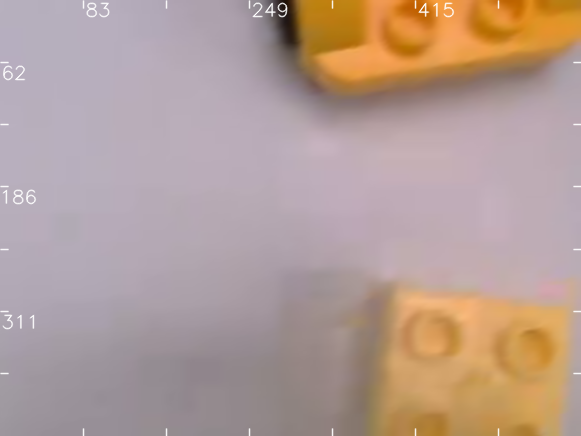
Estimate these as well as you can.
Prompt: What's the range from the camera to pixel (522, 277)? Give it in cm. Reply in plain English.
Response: It's roughly 13.9 cm from the lens.

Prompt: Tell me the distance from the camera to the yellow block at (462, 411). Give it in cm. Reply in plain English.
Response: Somewhere near 11.5 cm.

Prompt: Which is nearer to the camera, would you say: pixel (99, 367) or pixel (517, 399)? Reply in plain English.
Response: That's pixel (517, 399).

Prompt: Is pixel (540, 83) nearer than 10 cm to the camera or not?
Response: No.

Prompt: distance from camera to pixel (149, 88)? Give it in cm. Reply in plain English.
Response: Approximately 14.3 cm.

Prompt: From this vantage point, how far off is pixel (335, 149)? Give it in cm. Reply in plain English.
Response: Somewhere near 14.2 cm.

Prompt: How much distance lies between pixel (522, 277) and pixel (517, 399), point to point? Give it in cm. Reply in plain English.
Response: Looks like 3.2 cm.

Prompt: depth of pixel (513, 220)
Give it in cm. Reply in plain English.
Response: 14.0 cm from the camera.

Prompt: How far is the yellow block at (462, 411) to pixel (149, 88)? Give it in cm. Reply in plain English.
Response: It comes to 8.7 cm.

